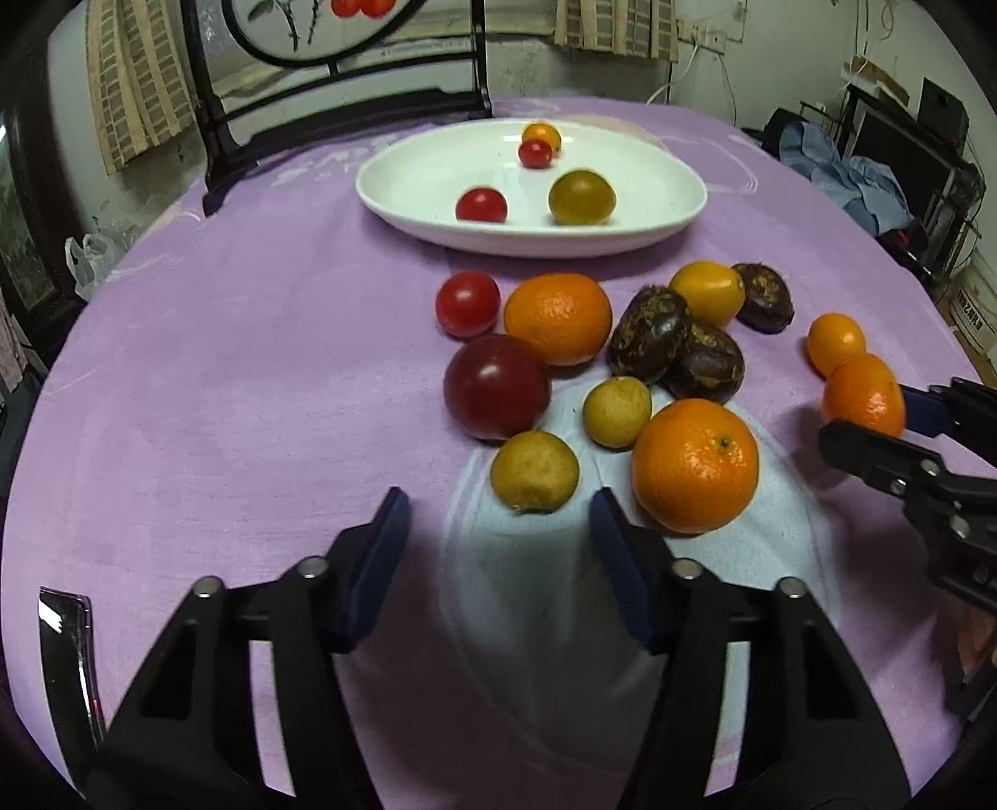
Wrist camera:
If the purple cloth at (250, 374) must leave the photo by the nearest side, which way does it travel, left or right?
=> left
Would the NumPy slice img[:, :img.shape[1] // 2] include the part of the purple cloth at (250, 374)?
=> yes
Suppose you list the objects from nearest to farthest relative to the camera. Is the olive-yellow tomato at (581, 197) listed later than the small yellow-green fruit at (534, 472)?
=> yes
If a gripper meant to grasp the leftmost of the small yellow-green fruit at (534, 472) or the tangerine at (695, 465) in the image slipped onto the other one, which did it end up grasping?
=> the tangerine
